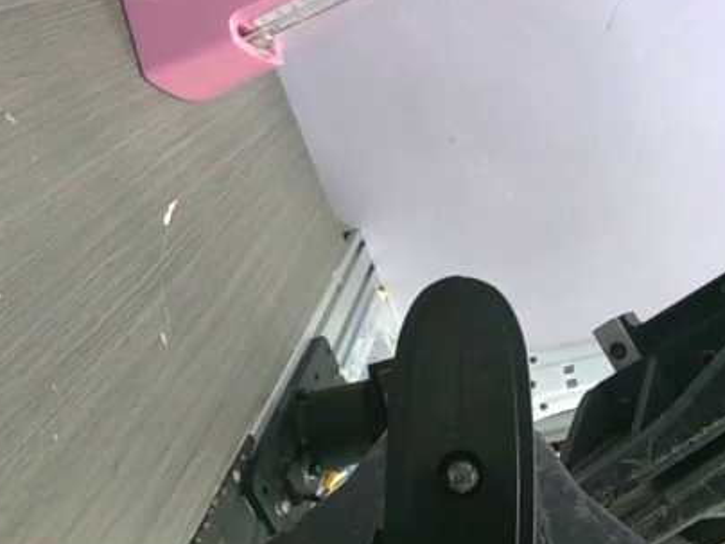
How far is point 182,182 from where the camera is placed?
0.551 m

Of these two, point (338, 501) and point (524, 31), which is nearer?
point (338, 501)

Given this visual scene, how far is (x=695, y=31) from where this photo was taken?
699mm

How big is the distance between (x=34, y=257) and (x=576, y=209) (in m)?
0.550

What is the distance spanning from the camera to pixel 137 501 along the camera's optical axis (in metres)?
0.420

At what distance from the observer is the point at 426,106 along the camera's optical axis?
779 mm

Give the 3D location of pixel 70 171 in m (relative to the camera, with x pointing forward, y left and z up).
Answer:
(0.446, 0.154, 0.053)

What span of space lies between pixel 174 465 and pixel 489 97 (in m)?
0.476

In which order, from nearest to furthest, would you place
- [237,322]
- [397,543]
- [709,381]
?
1. [397,543]
2. [709,381]
3. [237,322]

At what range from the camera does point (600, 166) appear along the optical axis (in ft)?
2.527

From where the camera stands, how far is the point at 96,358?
42.3 cm

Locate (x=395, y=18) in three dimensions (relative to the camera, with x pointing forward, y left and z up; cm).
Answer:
(75.0, -3.4, 23.6)

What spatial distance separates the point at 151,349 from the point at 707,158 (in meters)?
0.564

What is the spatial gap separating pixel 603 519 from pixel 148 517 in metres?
0.379

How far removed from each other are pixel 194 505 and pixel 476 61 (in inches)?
19.32

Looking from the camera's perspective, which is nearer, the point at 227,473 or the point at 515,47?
the point at 227,473

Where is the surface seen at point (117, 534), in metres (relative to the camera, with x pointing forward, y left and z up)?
(0.400, 0.122, -0.132)

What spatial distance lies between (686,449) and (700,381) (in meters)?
0.018

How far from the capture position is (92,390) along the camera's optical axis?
41.4 centimetres

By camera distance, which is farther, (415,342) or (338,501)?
(338,501)

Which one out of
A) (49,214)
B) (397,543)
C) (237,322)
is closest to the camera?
(397,543)

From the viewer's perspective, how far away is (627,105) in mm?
740

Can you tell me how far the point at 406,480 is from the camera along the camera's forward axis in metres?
0.073
